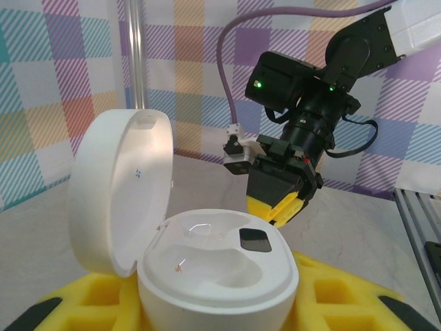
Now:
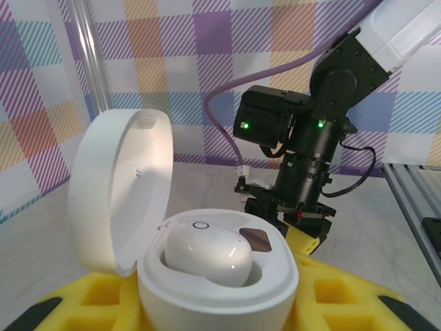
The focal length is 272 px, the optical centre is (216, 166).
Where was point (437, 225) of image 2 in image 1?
[439, 249]
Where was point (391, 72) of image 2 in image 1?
moved
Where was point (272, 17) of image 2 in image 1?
[308, 40]
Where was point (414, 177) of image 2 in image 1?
[423, 205]
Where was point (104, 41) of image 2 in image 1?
[150, 42]
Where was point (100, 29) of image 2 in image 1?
[149, 30]
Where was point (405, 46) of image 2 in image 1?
moved
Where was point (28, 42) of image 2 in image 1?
[87, 36]
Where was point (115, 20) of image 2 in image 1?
[164, 24]
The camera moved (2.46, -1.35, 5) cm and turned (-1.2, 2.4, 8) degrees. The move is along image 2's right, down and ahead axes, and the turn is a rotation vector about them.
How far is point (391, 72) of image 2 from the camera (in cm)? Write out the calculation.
In image 1: it moved, so can't triangulate
Depth ≈ 25.5 cm
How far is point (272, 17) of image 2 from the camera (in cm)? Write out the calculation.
In image 1: (308, 40)
Lens distortion: small
Without the rotation = (308, 40) rotated by (1.2, -2.4, -8) degrees = (278, 24)
Parallax in y = 24 - 17 = 7 px, too small to triangulate
Depth ≈ 56.9 cm
